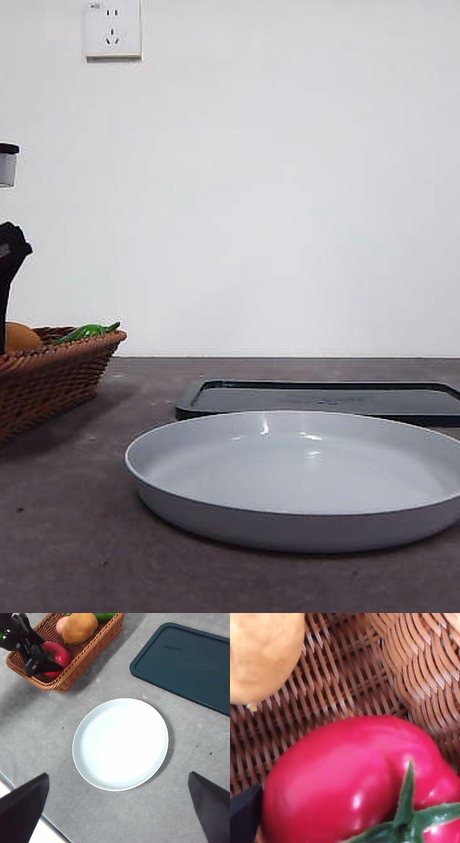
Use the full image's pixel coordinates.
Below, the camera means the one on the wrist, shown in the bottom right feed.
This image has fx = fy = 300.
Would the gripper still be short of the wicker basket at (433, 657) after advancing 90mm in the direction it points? No.
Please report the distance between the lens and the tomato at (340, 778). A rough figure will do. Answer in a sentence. From where the picture was taken, the tomato at (340, 778) is about 103mm away.
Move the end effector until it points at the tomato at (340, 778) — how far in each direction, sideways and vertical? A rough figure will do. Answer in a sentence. The planar move that aligns the end effector with the tomato at (340, 778) is 9mm left and 15mm up.
